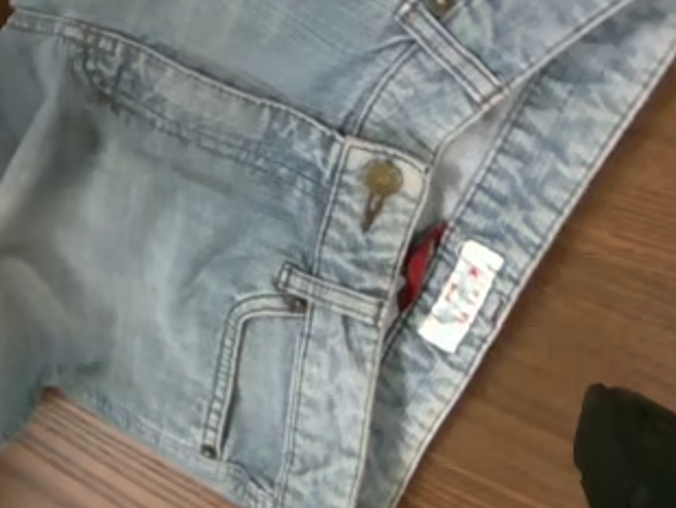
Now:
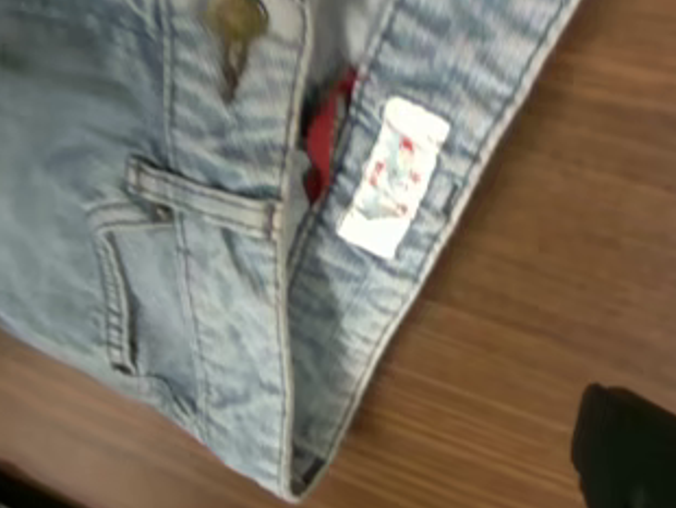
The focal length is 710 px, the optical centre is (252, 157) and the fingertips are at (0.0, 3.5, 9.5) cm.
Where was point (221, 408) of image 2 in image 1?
[301, 475]
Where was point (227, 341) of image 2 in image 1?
[323, 410]
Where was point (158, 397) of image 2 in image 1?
[231, 483]
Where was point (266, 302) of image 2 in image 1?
[364, 375]
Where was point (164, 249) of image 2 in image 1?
[290, 335]
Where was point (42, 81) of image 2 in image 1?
[239, 204]
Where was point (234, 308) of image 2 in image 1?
[337, 380]
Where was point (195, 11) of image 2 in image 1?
[359, 172]
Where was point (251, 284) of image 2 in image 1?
[356, 359]
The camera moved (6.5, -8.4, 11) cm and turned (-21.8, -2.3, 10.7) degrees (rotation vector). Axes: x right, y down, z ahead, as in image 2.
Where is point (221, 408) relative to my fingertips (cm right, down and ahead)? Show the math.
In image 1: (301, 475)
Lens distortion: small
Corrected for the turn = (301, 475) rotated by (21.8, 2.3, -10.7) degrees = (354, 172)
Disparity in y = 172 − 408 = -236 px
Pixels from centre = 172 − 157 = 15 px
Depth = (focal length × move down − pixels from centre × move ahead) ÷ disparity = (710 × (-8.4) − 15 × 11) ÷ (-236) = (-5964 − 165) ÷ (-236) = -6129 ÷ (-236) = 26.0 cm
Right of the camera = (x − centre x) × depth ÷ focal length = (221 − 252) × 26.0 ÷ 710 = -1.1 cm
Down from the camera = (y − centre y) × depth ÷ focal length = (408 − 157) × 26.0 ÷ 710 = 9.2 cm
From the fingertips = (right, down, depth) − fingertips = (-1.1, 9.2, 26.0) − (0.0, 3.5, 9.5) = (-1.1, 5.7, 16.5) cm
Between the fingers? no
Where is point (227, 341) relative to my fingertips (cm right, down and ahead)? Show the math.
In image 1: (323, 410)
Lens distortion: small
Corrected for the turn = (323, 410) rotated by (21.8, 2.3, -10.7) degrees = (366, 113)
Disparity in y = 113 − 341 = -228 px
Pixels from centre = 113 − 157 = -44 px
Depth = (focal length × move down − pixels from centre × move ahead) ÷ disparity = (710 × (-8.4) − (-44) × 11) ÷ (-228) = (-5964 − (-484)) ÷ (-228) = -5480 ÷ (-228) = 24.0 cm
Right of the camera = (x − centre x) × depth ÷ focal length = (227 − 252) × 24.0 ÷ 710 = -0.8 cm
Down from the camera = (y − centre y) × depth ÷ focal length = (341 − 157) × 24.0 ÷ 710 = 6.2 cm
From the fingertips = (right, down, depth) − fingertips = (-0.8, 6.2, 24.0) − (0.0, 3.5, 9.5) = (-0.8, 2.7, 14.5) cm
Between the fingers? no
